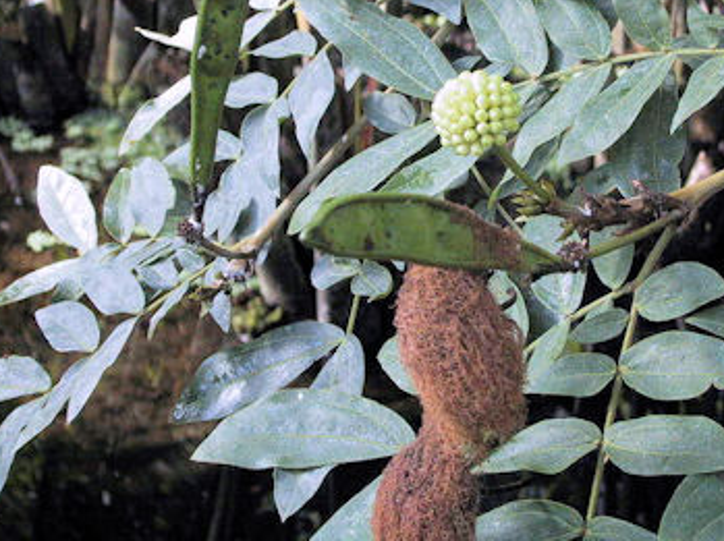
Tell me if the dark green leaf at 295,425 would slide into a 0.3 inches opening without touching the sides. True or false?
false
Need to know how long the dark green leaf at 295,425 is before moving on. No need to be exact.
At its longest, the dark green leaf at 295,425 measures roughly 2 inches.
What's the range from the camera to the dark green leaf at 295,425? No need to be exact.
The distance from the camera to the dark green leaf at 295,425 is 14 inches.
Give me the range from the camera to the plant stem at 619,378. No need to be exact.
The plant stem at 619,378 appears at a camera distance of 14 inches.
